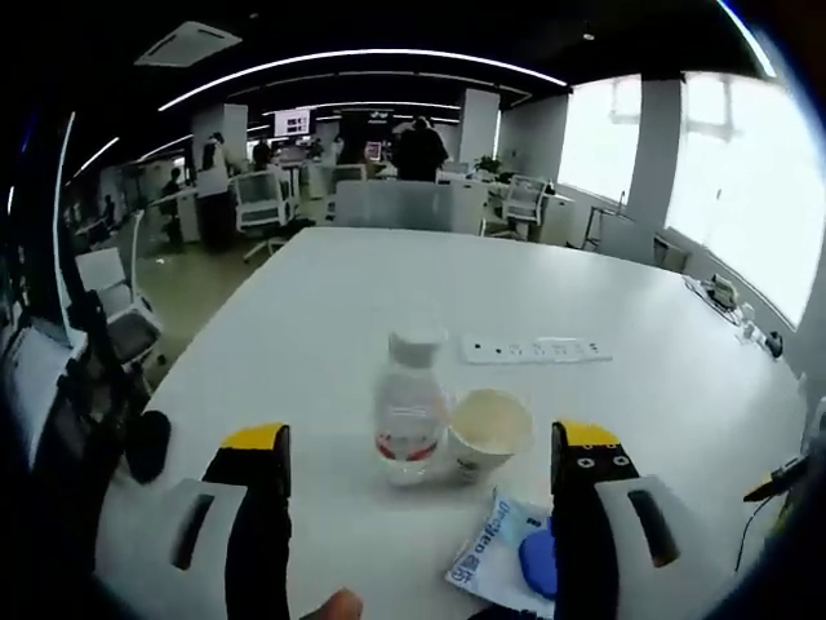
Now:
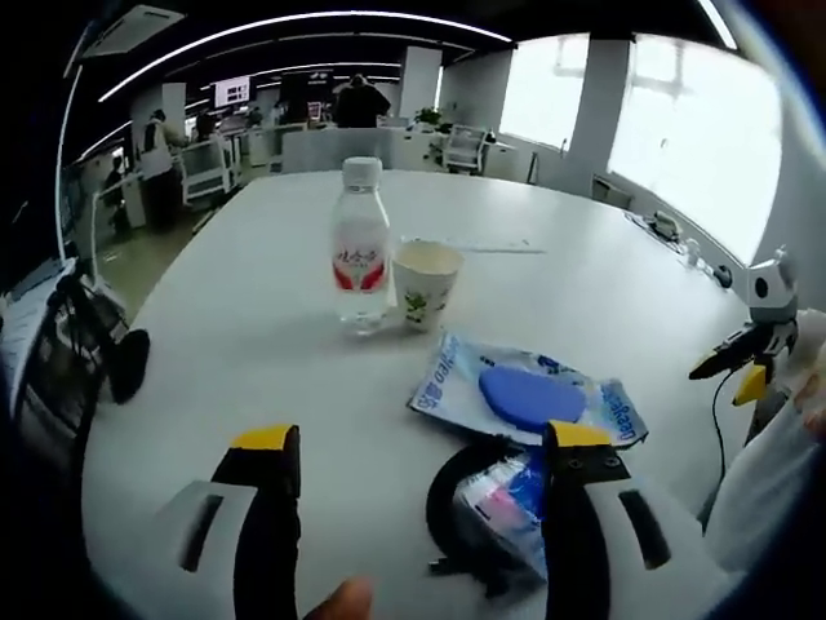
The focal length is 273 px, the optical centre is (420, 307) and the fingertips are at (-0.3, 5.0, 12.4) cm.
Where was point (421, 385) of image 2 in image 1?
[459, 558]
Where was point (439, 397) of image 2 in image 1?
[475, 567]
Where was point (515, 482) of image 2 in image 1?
out of view
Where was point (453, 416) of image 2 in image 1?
[486, 590]
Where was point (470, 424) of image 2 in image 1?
[500, 599]
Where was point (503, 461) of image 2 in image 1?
out of view
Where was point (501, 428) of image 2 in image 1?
[529, 602]
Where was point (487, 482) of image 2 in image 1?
out of view
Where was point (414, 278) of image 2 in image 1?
[470, 451]
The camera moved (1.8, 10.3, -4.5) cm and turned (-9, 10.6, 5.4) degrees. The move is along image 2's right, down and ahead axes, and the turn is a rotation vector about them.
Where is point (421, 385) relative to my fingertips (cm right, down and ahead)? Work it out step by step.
Same point in image 1: (459, 558)
Lens distortion: too large to triangulate
Depth by eye ~ 21.9 cm
Right of the camera ~ 0.1 cm
Down from the camera ~ 6.5 cm
From the fingertips = (right, down, depth) - fingertips = (0.1, 6.5, 21.9) - (-0.3, 5.0, 12.4) = (0.4, 1.5, 9.5) cm
Between the fingers? no
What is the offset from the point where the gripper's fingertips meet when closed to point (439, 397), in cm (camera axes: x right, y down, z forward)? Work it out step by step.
Same point in image 1: (475, 567)
Lens distortion: too large to triangulate
Depth by eye ~ 21.9 cm
Right of the camera ~ 1.6 cm
Down from the camera ~ 7.5 cm
From the fingertips = (right, down, depth) - fingertips = (1.6, 7.5, 21.9) - (-0.3, 5.0, 12.4) = (1.9, 2.5, 9.5) cm
Between the fingers? no
